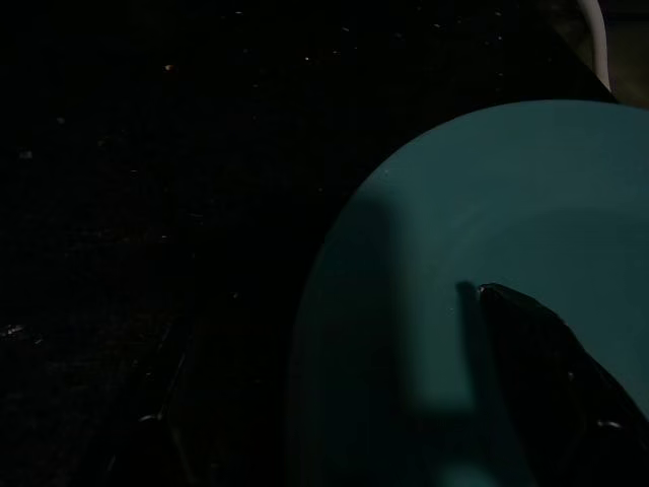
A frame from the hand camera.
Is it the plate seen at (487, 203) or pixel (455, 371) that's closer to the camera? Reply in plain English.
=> Of the plate seen at (487, 203) and pixel (455, 371), the camera is closer to pixel (455, 371).
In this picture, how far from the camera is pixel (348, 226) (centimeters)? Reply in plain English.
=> Measured from the camera, pixel (348, 226) is 11.9 cm away.
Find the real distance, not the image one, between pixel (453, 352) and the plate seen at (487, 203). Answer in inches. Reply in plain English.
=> The distance separating pixel (453, 352) and the plate seen at (487, 203) is roughly 2.2 in.
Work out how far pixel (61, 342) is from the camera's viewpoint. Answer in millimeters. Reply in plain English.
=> Along the camera's viewing axis, pixel (61, 342) is 110 mm out.
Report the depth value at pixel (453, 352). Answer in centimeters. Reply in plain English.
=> Along the camera's viewing axis, pixel (453, 352) is 11.4 cm out.
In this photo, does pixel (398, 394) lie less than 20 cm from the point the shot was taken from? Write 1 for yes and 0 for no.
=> 1
